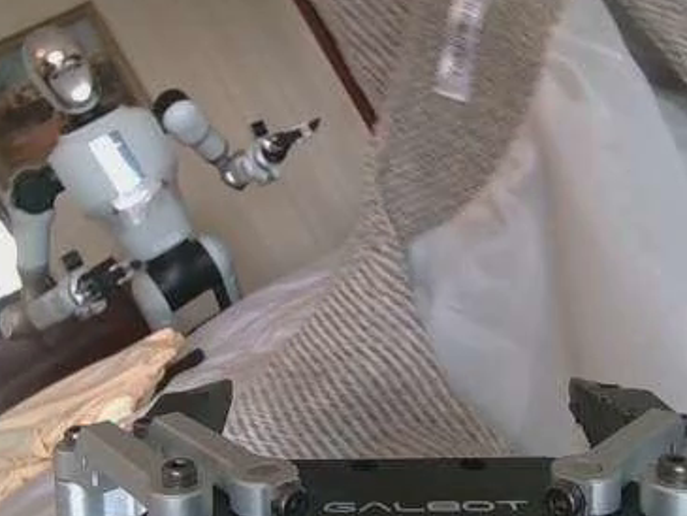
Check: the spot at pixel x=42, y=360 nearer than 7 feet to camera? Write 1 for yes and 0 for no.
0
What depth would a depth sensor at the camera report for the spot at pixel x=659, y=304? Answer in feet. Number only.
0.9
ok so the spot at pixel x=108, y=403 and the spot at pixel x=262, y=258, which one is further away from the camera in this shot
spot at pixel x=262, y=258
I'd like the distance from the camera to the spot at pixel x=46, y=16. Answer in feet. Number only.
11.5
Which has the larger depth value, the spot at pixel x=224, y=59 or the spot at pixel x=64, y=59?
spot at pixel x=224, y=59
Tell me the distance between the spot at pixel x=659, y=304 and the spot at pixel x=46, y=16. Answer in feet. Number only.
12.4
